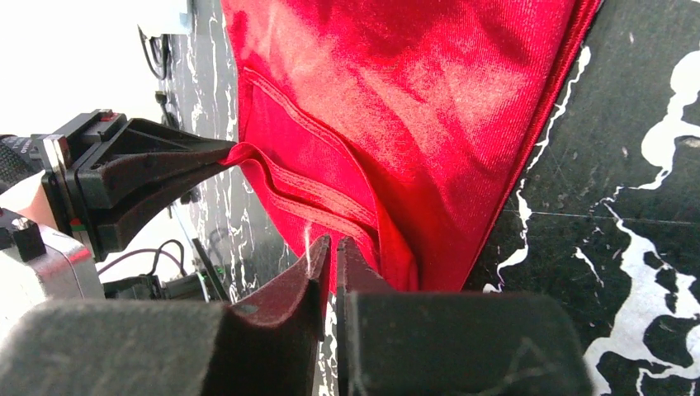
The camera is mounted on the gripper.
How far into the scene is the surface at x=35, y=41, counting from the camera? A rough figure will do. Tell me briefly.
Roughly 51 centimetres.
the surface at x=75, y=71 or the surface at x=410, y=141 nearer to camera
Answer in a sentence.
Pretty sure it's the surface at x=410, y=141.
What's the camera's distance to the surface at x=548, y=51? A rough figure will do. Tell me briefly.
Maybe 9 centimetres.
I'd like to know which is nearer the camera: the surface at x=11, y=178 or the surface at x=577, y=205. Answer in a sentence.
It looks like the surface at x=577, y=205 is nearer.
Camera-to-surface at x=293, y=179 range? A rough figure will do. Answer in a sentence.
The depth is 22 centimetres.
